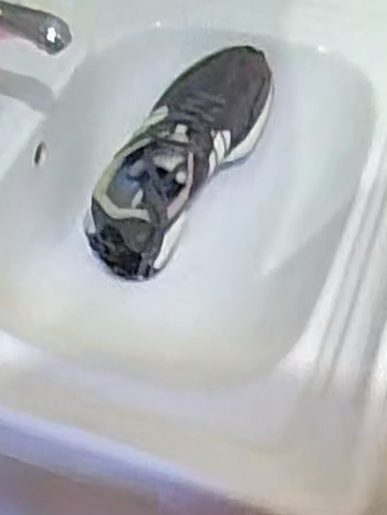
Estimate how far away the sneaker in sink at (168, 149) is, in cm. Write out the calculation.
Opposite edges: (261, 51), (101, 261)
Actual size ≈ 26.1 cm
Size in the image = √((261 - 101)² + (261 - 51)²) = 264 px
Focal length ≈ 890 px
Depth = focal length · actual size / size in the image = 890 · 26.1 / 264 = 88.0 cm
